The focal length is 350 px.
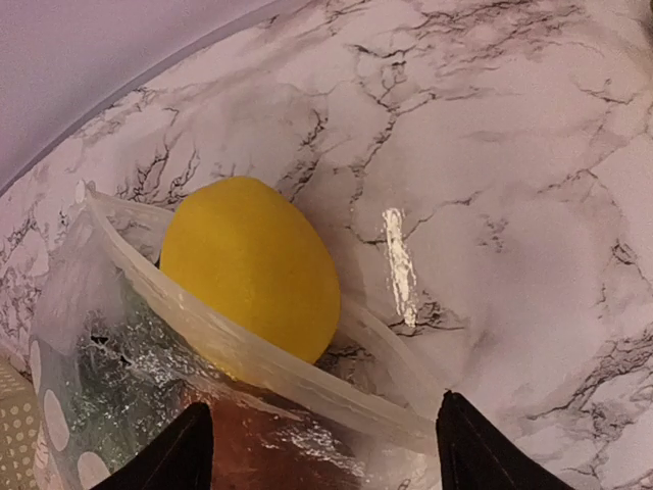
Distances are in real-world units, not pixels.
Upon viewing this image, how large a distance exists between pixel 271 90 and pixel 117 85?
16.3cm

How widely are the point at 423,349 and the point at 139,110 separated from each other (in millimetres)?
235

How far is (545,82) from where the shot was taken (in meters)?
0.124

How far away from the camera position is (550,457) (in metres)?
0.113

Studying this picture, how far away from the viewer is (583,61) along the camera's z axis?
11.6 cm

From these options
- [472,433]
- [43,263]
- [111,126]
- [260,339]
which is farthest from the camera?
[43,263]

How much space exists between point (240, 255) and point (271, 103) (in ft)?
0.317

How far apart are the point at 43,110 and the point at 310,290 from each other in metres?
0.317

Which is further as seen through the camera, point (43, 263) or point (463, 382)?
point (43, 263)

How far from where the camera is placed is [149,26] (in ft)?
0.637

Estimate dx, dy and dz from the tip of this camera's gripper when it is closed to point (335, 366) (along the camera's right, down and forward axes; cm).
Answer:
(0.7, 0.5, 6.0)

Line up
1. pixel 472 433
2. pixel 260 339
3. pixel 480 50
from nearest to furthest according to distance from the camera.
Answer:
pixel 472 433 → pixel 260 339 → pixel 480 50

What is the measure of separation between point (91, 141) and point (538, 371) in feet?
1.094

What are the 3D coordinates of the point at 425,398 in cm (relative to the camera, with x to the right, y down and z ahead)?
(4.6, 6.7, 13.7)

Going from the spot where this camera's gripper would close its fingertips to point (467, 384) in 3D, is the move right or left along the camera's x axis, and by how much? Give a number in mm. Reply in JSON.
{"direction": "right", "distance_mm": 62}

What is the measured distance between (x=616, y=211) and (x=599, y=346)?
2.25 inches

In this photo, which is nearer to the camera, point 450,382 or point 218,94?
point 450,382

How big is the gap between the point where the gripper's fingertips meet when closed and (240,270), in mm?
55

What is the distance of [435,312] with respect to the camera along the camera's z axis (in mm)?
139

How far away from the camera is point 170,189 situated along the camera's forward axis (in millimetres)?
198

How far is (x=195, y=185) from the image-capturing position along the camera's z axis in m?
0.190

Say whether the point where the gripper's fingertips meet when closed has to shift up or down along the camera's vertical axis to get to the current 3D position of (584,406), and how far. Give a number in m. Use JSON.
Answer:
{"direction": "down", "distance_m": 0.019}

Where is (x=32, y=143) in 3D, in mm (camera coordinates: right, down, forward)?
(-315, -109, 288)

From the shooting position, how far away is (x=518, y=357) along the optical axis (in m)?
0.124

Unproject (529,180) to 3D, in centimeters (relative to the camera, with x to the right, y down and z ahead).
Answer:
(8.8, -2.6, 12.7)

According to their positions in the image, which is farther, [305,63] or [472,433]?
[305,63]

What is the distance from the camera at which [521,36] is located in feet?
0.420
